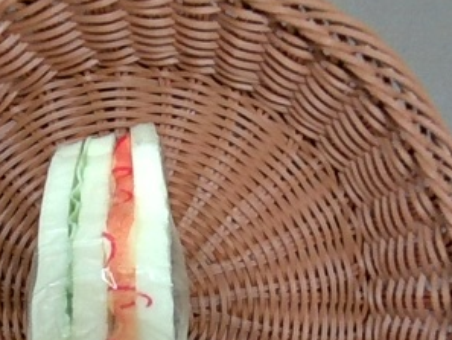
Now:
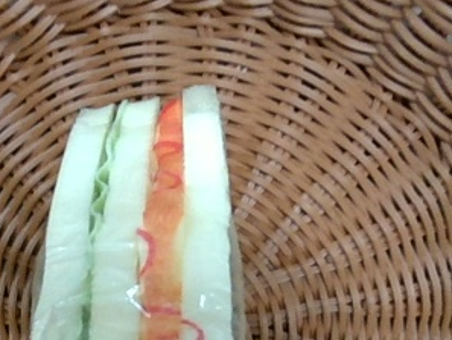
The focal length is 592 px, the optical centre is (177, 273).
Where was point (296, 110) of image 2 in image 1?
[230, 144]
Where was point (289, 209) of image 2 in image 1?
[223, 218]
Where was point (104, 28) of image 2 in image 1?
[87, 75]
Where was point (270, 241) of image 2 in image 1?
[208, 242]
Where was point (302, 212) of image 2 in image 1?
[233, 221]
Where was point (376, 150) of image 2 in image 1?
[289, 176]
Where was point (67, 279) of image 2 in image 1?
[56, 267]
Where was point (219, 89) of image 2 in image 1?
[173, 126]
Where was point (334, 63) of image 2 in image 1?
[260, 110]
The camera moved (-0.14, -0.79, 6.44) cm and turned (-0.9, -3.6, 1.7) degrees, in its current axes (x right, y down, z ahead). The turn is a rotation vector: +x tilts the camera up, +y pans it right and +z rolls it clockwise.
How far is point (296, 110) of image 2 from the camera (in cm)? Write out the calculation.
Same point in image 1: (230, 144)
Lens distortion: small
With the camera's turn undone = (230, 144) rotated by (0.9, 3.6, -1.7) degrees = (264, 131)
Disparity in x = 264 - 296 = -32 px
Pixels from centre = 264 - 177 = 87 px
Depth = (focal length × move right - pixels from centre × move ahead) / disparity = (592 × (-0.14) - 87 × 6.44) / (-32) = (-82.88 - 560.28) / (-32) = -643.16 / (-32) = 20.1 cm
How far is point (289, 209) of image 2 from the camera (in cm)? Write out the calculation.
Same point in image 1: (223, 218)
Lens distortion: small
With the camera's turn undone = (223, 218) rotated by (0.9, 3.6, -1.7) degrees = (259, 206)
Disparity in x = 259 - 289 = -30 px
Pixels from centre = 259 - 177 = 82 px
Depth = (focal length × move right - pixels from centre × move ahead) / disparity = (592 × (-0.14) - 82 × 6.44) / (-30) = (-82.88 - 528.08) / (-30) = -610.96 / (-30) = 20.4 cm
